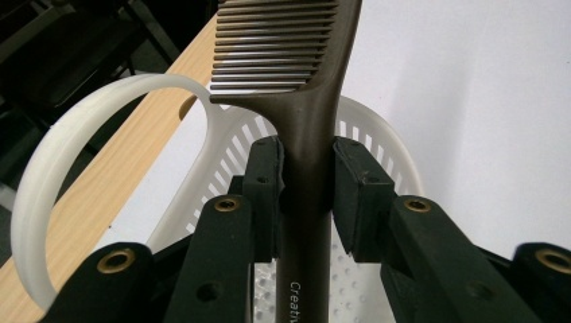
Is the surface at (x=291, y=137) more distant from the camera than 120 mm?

no

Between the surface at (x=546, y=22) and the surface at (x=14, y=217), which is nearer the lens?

surface at (x=14, y=217)

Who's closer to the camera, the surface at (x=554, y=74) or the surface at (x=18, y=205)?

surface at (x=18, y=205)

